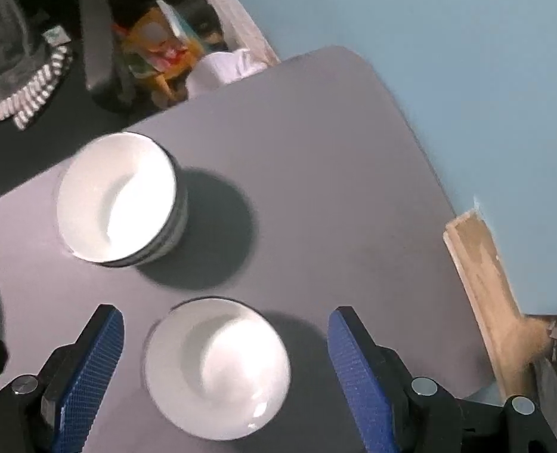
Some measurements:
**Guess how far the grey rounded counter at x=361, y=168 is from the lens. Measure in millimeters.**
I'd estimate 338mm.

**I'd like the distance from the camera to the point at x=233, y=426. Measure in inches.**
Looks like 10.0in.

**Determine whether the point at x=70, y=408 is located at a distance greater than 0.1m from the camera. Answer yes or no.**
No

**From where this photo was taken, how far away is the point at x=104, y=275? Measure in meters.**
It's 0.324m away.

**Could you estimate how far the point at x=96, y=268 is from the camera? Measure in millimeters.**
Its depth is about 325mm.

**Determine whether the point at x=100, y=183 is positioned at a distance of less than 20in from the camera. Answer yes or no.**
Yes

